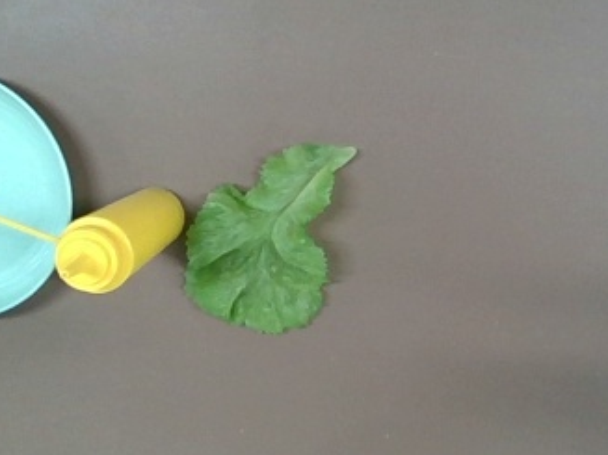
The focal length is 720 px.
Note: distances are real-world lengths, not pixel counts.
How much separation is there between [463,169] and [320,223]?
118 millimetres

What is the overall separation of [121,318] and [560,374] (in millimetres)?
358

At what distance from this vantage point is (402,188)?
1.816ft

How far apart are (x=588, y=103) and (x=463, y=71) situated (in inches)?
3.80

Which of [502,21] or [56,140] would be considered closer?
[502,21]

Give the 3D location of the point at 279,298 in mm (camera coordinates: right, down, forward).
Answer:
(-18, 55, 569)

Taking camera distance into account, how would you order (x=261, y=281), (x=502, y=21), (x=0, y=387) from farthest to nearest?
(x=0, y=387) > (x=261, y=281) > (x=502, y=21)

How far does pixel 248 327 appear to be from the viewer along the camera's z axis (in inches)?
23.07

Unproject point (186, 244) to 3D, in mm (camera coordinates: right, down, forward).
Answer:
(-90, 13, 564)

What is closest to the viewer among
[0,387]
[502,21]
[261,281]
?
[502,21]

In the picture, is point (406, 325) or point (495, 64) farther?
point (406, 325)

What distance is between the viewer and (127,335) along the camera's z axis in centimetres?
59.7

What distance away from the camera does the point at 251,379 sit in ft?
1.95

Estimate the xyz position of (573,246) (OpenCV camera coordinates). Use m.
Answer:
(0.210, 0.014, 0.549)

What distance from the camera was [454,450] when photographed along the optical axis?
1.930 ft

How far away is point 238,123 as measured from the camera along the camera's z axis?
556mm

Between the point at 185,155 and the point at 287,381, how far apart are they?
0.20 metres

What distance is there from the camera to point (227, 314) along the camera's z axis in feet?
1.88

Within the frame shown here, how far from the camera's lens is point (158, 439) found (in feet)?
2.01

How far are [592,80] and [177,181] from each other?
325 millimetres

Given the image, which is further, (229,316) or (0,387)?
(0,387)

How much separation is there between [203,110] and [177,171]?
52mm

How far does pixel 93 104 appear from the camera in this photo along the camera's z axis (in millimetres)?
564
